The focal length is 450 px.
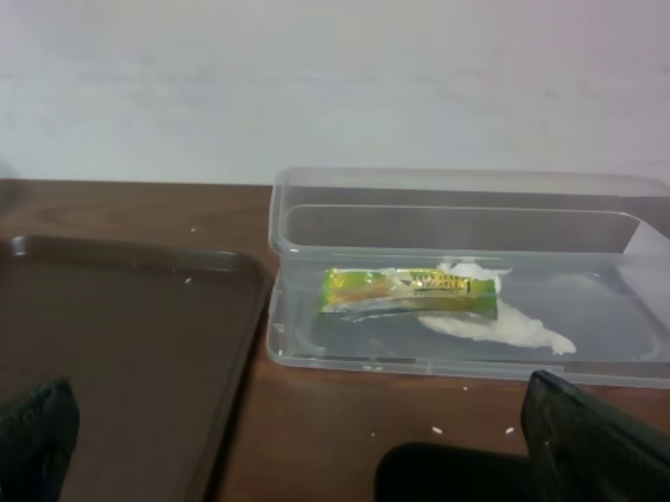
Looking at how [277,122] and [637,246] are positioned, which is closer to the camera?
[637,246]

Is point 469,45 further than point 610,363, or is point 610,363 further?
point 469,45

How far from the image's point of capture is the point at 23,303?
1.206ft

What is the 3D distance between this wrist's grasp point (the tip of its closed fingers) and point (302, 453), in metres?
0.198

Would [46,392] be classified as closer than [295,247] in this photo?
Yes

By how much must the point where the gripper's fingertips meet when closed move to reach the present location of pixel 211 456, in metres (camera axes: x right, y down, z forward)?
(-0.063, 0.087, 0.167)

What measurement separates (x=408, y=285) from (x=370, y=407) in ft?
0.311

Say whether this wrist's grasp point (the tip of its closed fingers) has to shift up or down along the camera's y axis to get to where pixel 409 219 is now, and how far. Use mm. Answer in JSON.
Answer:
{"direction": "up", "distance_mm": 62}

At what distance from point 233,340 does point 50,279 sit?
0.197 m

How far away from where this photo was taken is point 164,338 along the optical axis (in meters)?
0.344

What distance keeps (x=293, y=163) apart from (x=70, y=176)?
0.314 meters

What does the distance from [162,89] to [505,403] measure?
1.631ft

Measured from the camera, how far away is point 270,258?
0.452m

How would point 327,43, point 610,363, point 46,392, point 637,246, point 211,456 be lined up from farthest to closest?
1. point 327,43
2. point 637,246
3. point 610,363
4. point 211,456
5. point 46,392

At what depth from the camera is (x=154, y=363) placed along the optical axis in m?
0.322

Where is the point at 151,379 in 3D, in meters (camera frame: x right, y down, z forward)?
(-0.129, 0.091, 0.307)

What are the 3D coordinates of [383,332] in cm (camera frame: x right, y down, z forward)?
(3.6, 6.2, 35.1)

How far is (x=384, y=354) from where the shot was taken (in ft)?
1.125

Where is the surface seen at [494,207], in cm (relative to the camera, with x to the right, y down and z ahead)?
(13.8, -3.9, 41.0)

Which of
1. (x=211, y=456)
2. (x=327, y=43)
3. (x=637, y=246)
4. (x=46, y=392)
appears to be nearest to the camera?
(x=46, y=392)

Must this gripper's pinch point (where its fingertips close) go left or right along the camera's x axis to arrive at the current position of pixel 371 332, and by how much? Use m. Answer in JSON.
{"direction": "right", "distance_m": 0.037}

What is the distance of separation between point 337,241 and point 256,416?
0.518 feet

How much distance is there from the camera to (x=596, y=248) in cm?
42.4

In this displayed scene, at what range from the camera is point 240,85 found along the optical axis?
1.766ft

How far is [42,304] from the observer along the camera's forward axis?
36.8 cm

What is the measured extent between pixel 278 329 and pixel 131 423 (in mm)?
127

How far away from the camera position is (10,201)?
1.762ft
